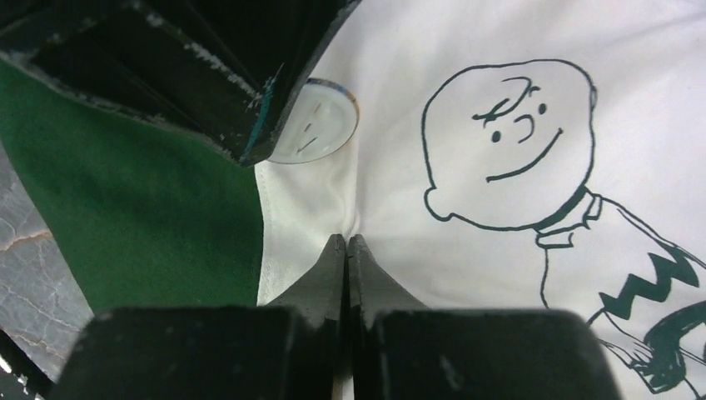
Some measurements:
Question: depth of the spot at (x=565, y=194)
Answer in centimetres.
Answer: Estimated at 17.3 cm.

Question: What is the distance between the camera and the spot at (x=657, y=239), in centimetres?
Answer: Its depth is about 17.3 cm.

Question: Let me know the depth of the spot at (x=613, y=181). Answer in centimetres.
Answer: 17.7 cm or so.

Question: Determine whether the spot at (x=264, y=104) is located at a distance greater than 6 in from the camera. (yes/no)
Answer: no

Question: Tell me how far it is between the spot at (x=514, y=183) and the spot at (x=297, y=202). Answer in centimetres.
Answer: Just about 10.3 cm.

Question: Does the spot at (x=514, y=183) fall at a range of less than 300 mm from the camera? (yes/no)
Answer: yes

